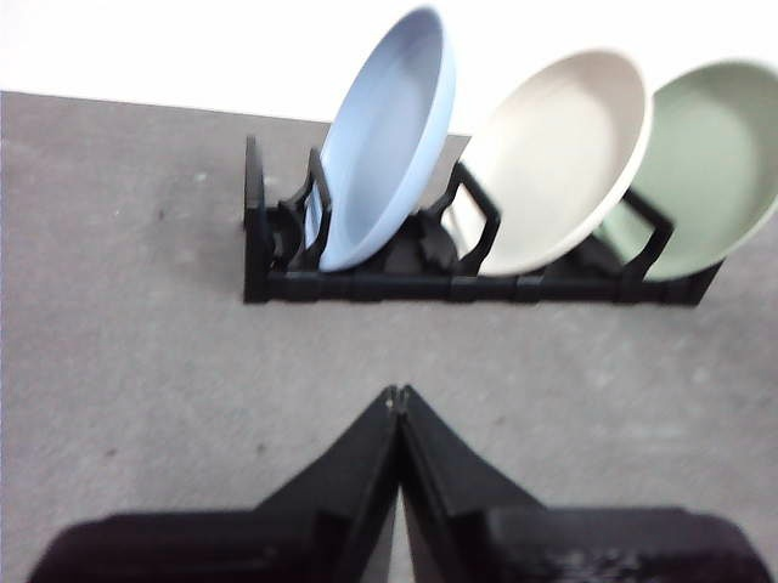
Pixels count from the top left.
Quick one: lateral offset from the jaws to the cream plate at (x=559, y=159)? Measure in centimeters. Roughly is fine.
right 13
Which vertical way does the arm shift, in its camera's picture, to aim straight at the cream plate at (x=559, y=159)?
up
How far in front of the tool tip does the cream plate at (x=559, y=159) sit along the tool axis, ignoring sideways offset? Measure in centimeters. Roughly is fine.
37
